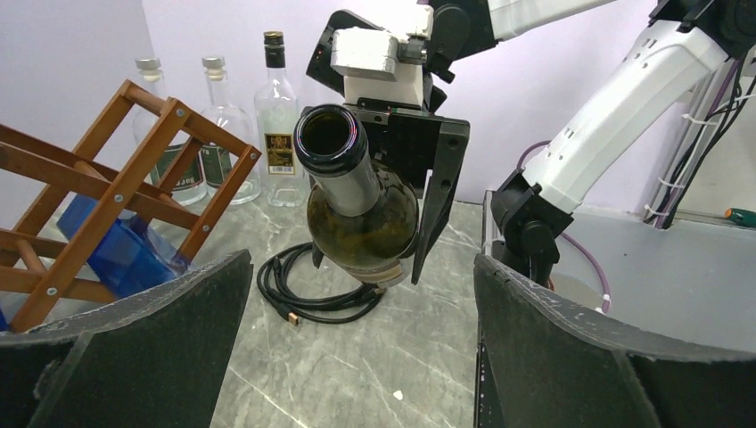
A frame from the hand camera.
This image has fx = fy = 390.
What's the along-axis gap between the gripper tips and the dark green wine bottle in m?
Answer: 0.059
